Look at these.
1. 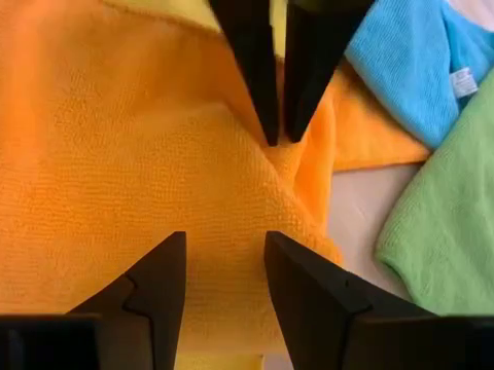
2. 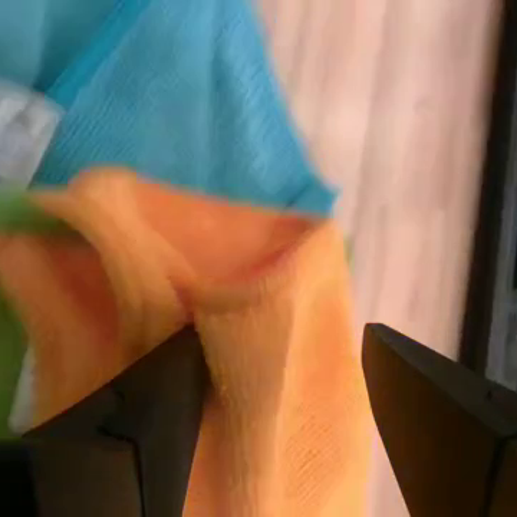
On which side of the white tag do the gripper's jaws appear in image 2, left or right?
Right.
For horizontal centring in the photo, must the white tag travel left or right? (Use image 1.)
Left.
